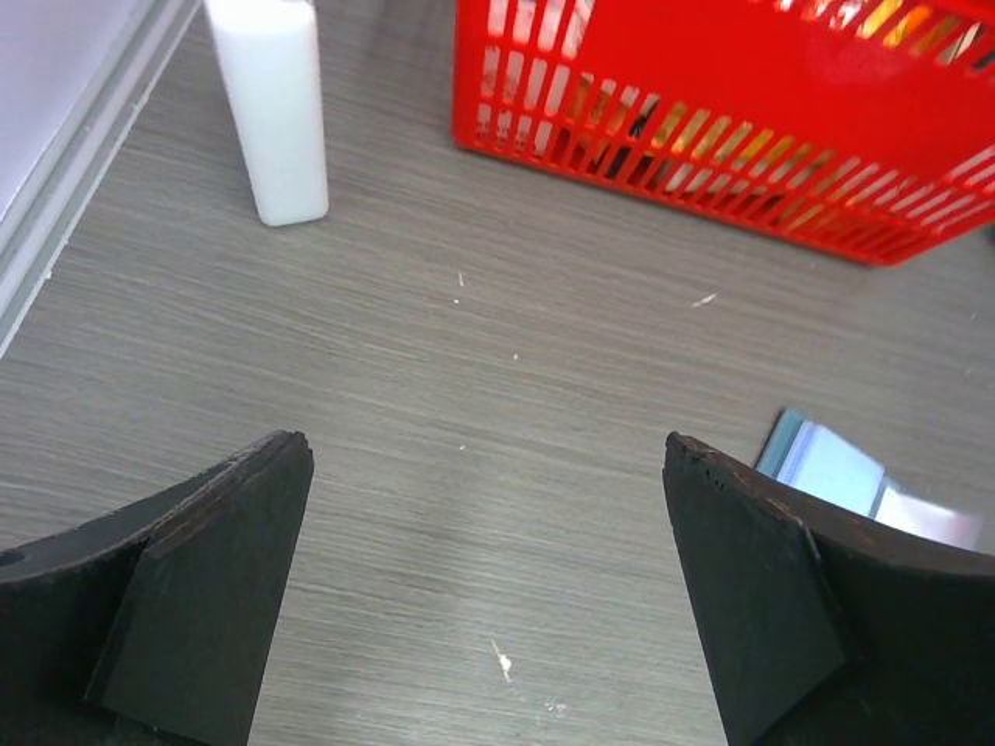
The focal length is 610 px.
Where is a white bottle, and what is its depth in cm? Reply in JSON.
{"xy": [265, 38], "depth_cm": 27.1}
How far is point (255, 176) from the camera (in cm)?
35.7
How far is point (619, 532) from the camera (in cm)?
38.4
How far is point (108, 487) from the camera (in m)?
0.331
